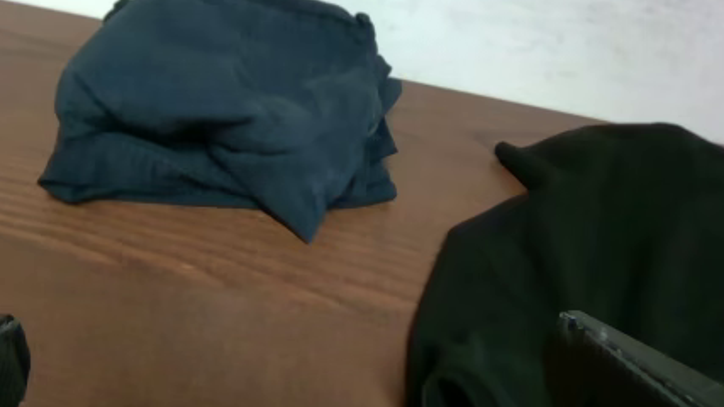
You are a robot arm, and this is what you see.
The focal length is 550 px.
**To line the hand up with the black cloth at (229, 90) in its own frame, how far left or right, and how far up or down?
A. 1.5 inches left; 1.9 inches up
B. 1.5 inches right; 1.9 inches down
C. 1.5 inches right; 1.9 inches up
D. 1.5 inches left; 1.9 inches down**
D. 1.5 inches left; 1.9 inches down

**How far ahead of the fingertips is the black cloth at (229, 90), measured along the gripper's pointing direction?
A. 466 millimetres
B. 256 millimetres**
B. 256 millimetres

